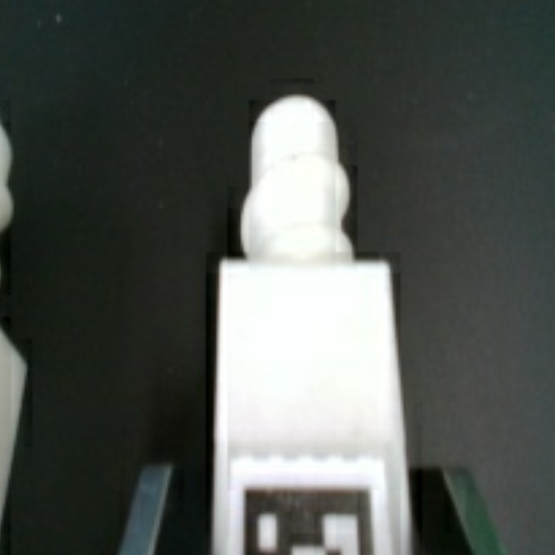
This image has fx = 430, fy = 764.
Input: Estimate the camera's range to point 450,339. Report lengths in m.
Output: 0.107 m or so.
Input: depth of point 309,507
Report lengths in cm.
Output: About 6.4 cm from the camera.
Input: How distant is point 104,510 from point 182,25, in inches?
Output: The distance is about 3.1 in.
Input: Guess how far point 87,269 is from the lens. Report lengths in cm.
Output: It's about 10.5 cm away.
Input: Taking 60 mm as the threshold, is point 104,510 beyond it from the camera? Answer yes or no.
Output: Yes.
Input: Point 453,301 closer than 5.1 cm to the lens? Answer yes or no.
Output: No.
